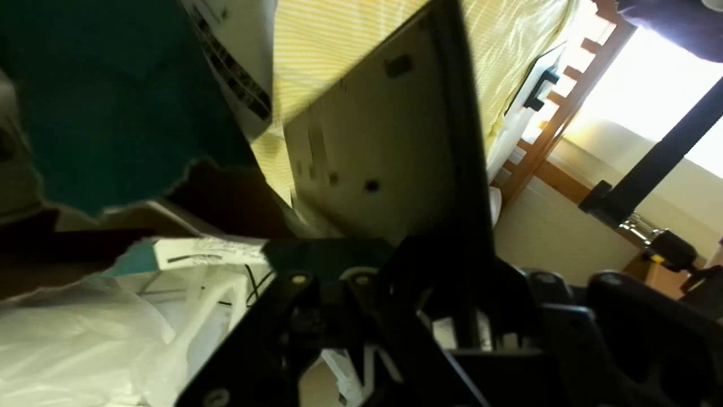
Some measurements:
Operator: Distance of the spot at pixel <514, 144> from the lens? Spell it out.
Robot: one hundred fifty-eight centimetres
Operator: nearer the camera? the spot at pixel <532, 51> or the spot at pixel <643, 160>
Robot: the spot at pixel <643, 160>
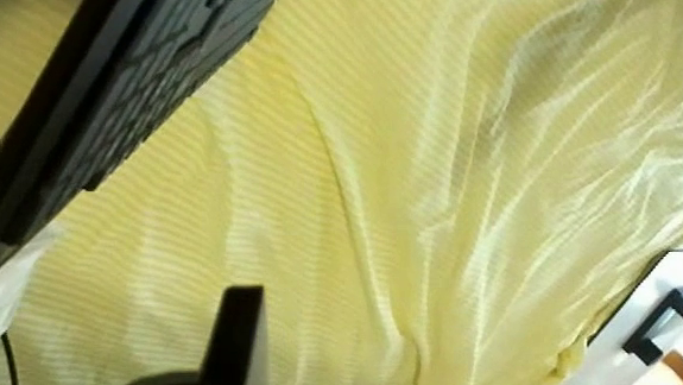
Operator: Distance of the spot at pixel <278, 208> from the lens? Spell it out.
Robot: seventy-three centimetres
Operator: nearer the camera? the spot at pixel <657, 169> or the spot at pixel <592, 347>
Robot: the spot at pixel <657, 169>
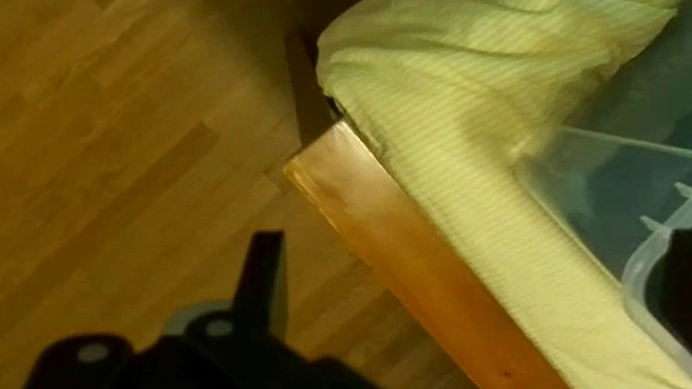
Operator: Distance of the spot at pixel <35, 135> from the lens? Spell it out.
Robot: one hundred fifty centimetres
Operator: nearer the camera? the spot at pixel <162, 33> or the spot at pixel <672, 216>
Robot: the spot at pixel <672, 216>
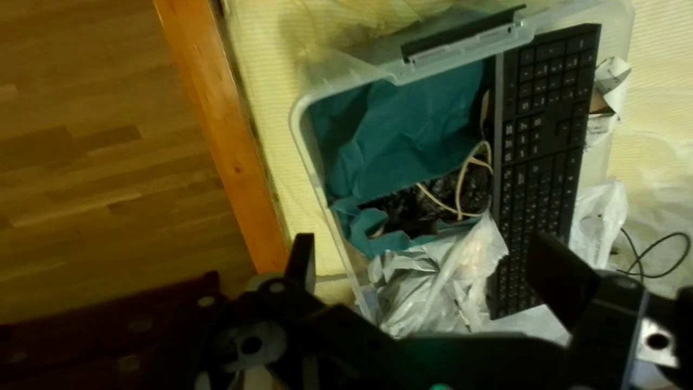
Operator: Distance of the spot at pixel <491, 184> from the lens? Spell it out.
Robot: fifty-two centimetres
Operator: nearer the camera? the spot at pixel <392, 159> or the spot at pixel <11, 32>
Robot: the spot at pixel <392, 159>
